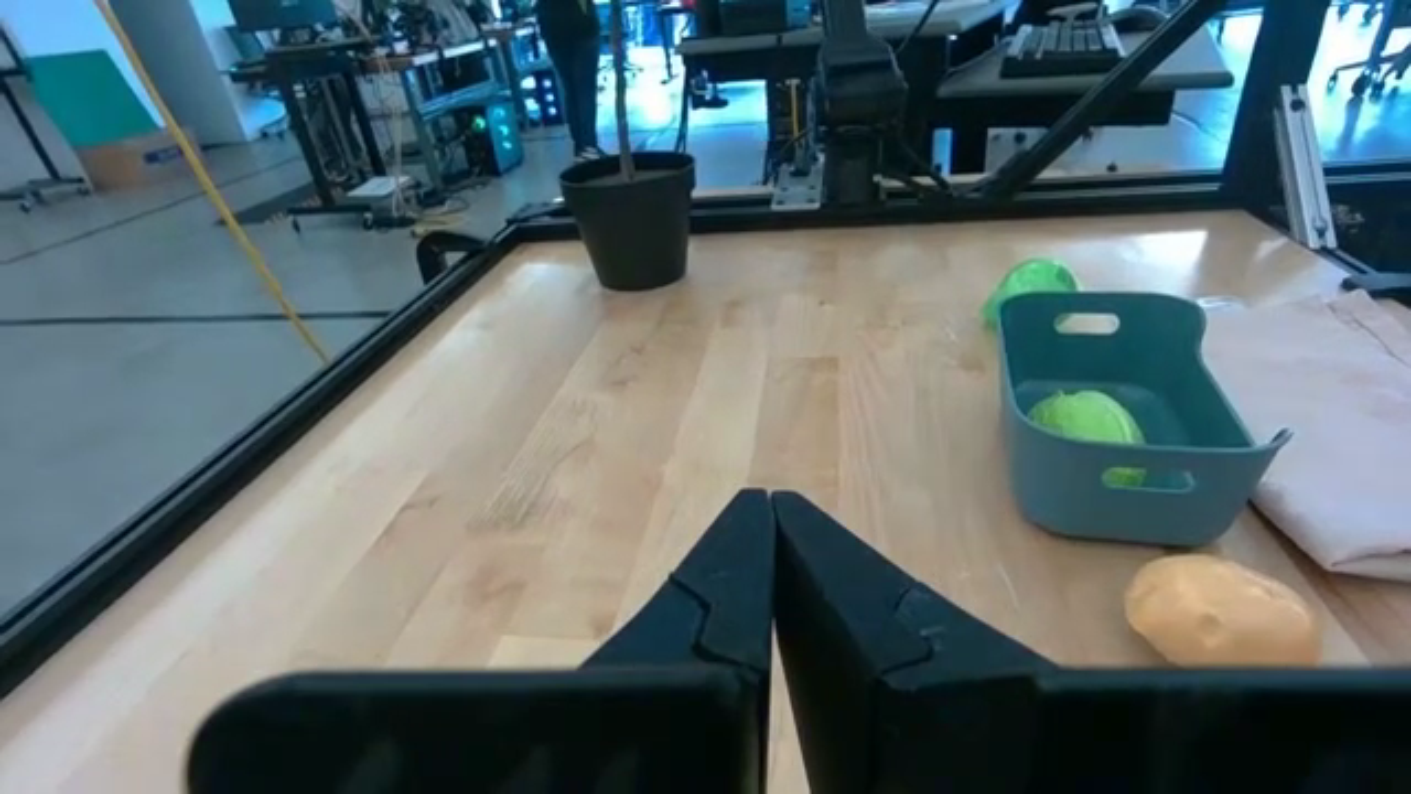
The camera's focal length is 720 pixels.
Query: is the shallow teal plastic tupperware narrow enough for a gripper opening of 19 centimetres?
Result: Yes
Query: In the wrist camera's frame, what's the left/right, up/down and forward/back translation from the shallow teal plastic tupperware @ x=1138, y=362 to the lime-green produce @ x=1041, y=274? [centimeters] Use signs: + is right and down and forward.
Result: [-2.4, -6.2, +6.7]
